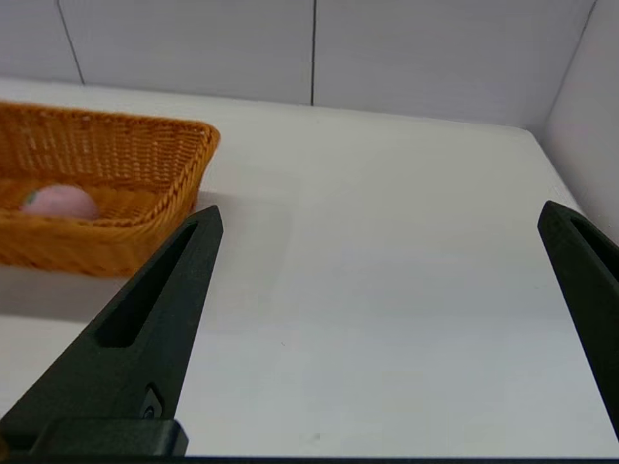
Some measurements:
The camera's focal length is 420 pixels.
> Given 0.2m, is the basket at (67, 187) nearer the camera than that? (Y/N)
N.
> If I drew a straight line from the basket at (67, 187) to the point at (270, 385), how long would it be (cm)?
My estimate is 26.4cm.
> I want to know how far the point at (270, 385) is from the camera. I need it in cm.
27.2cm, roughly.
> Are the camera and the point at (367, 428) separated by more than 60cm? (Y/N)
N.
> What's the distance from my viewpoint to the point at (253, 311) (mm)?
The point at (253, 311) sits about 322mm away.
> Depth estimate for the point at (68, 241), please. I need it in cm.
Roughly 30.8cm.
